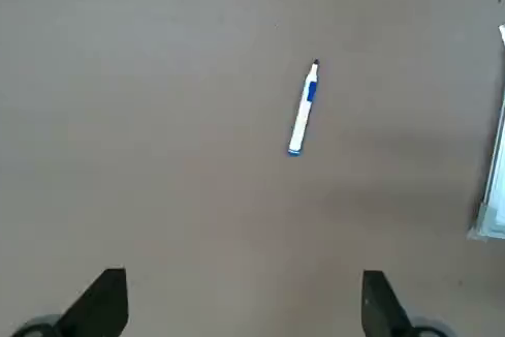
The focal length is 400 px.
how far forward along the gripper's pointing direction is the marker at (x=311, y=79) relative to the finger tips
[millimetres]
416 mm more.
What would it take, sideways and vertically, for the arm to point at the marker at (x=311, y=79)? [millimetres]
Needs 61 mm right and 92 mm up to point at the marker at (x=311, y=79).
